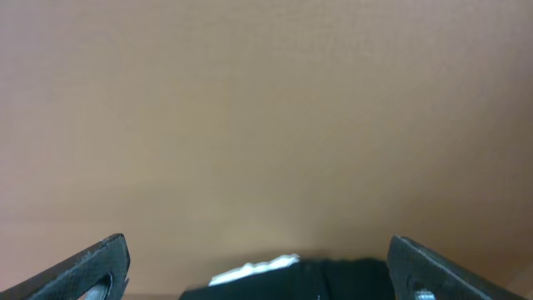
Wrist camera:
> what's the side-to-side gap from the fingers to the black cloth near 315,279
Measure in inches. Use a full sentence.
Centering the tool tip on the black cloth near 315,279 calls for a sideways translation of 2.3 inches right.
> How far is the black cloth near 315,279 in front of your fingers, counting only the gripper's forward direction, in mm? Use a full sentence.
Looking down the gripper's axis, the fingertips are behind the black cloth near 315,279 by 147 millimetres.
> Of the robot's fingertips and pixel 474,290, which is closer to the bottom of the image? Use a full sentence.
Pixel 474,290 is nearer the bottom of the image than the robot's fingertips.
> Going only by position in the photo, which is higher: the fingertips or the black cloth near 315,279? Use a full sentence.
In the photo, the fingertips appear higher than the black cloth near 315,279.
